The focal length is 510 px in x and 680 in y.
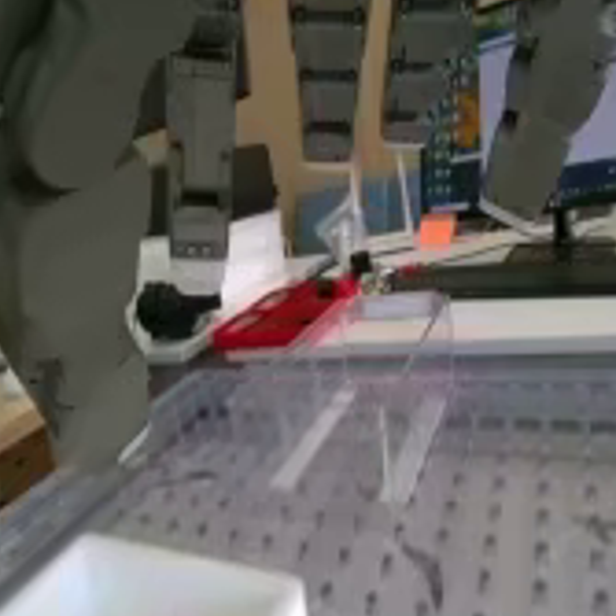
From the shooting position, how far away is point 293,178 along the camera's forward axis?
2.950 meters

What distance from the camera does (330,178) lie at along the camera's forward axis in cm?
286.3

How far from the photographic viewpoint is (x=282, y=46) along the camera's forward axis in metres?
2.865

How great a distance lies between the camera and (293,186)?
2.957m

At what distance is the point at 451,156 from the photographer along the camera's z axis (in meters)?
1.059

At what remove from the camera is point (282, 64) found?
113.46 inches

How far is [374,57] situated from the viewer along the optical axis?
8.769ft

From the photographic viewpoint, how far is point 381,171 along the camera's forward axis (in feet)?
9.003
